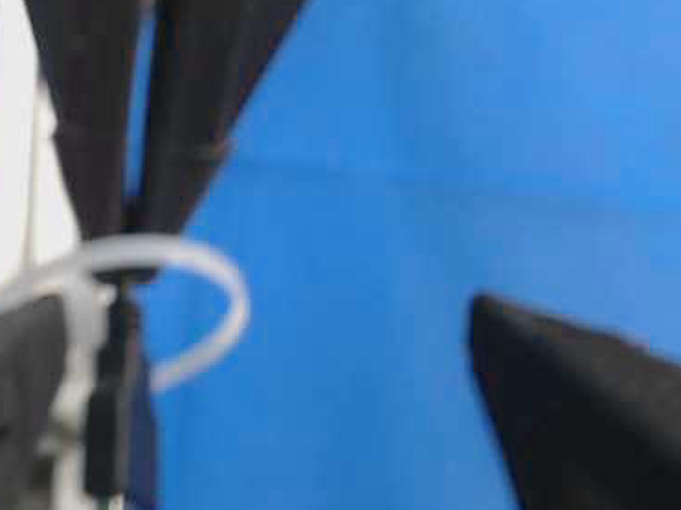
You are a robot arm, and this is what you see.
Pick the farther one: the plug near [122, 432] or pixel [300, 376]. Reply in plain English.
Farther: pixel [300, 376]

is pixel [55, 72] closer than 90mm to the camera
Nope

Given 680mm, is pixel [402, 274] nearer the camera than that?
Yep

Could you work out the distance between the plug near [122, 432] and pixel [188, 103]? Reply in plain English.
Estimated: 55mm.

Quick one: depth of pixel [188, 103]? Reply in plain English.
I'd estimate 192mm.

nearer the camera? pixel [575, 158] or pixel [637, 424]
Reply in plain English.
Looks like pixel [637, 424].

Depth of pixel [298, 448] from the viewer? Reply in plain English.
Roughly 267mm.

